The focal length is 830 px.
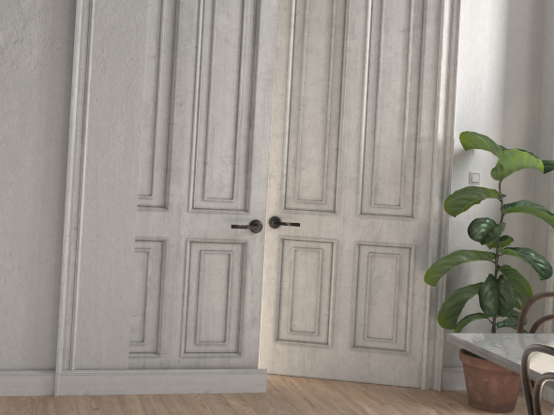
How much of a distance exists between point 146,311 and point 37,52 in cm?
161

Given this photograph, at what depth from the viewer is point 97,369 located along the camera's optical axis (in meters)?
4.77

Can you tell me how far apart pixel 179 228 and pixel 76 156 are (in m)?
0.73

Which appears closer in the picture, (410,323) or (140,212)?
(140,212)

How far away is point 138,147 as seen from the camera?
15.6ft

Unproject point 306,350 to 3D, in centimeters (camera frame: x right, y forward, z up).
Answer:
(18, 546, -92)

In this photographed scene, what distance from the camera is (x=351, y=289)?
5411 millimetres

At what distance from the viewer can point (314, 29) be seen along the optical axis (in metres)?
5.37

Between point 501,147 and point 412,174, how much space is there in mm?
561

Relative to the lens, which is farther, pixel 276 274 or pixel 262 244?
pixel 276 274

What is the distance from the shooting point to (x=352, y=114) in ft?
17.6

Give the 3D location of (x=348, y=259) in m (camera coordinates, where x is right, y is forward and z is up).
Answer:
(0.45, 5.40, -0.33)

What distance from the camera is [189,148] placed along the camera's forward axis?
4859 mm

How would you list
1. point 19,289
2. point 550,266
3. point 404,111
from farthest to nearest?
point 404,111 → point 550,266 → point 19,289

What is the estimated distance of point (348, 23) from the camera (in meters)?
5.32

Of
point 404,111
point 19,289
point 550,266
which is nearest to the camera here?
point 19,289

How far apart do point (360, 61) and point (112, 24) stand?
162cm

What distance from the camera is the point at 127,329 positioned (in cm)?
480

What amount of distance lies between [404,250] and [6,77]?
267 centimetres

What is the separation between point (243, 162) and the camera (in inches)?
196

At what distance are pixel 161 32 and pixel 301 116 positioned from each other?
1.13 metres

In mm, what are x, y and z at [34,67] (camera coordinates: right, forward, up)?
(-1358, 4543, 780)

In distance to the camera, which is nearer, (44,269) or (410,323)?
(44,269)
